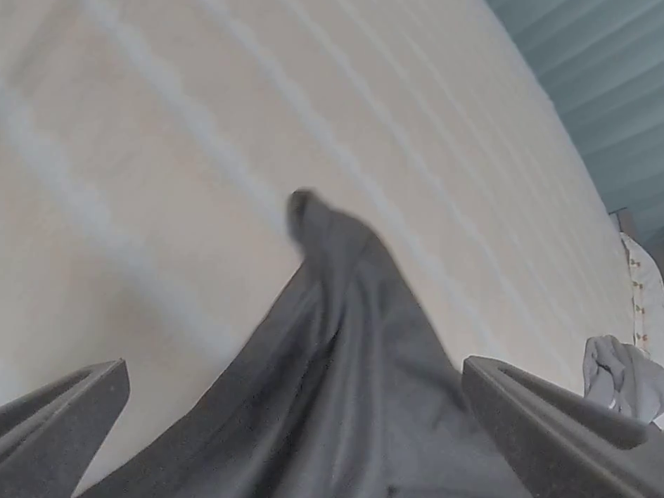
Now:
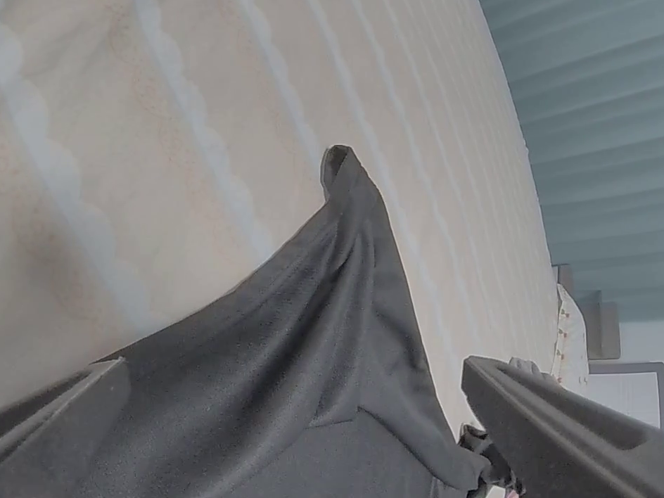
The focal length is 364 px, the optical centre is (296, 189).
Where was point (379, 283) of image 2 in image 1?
[394, 335]
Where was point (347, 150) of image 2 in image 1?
[308, 195]
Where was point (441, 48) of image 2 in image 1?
[424, 25]
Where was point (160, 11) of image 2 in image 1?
[37, 108]
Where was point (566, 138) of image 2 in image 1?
[590, 76]
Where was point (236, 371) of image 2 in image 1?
[215, 495]
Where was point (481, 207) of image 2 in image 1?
[514, 186]
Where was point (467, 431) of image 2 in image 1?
hidden
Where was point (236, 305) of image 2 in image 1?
[200, 423]
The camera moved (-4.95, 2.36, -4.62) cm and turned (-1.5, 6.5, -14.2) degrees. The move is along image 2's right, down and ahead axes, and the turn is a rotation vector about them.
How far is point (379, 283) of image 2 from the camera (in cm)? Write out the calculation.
Match in image 1: (394, 335)
Lens distortion: too large to triangulate
Estimated depth ≈ 26.8 cm
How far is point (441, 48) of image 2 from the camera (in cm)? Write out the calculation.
Match in image 1: (424, 25)
Lens distortion: too large to triangulate
Estimated depth ≈ 52.3 cm
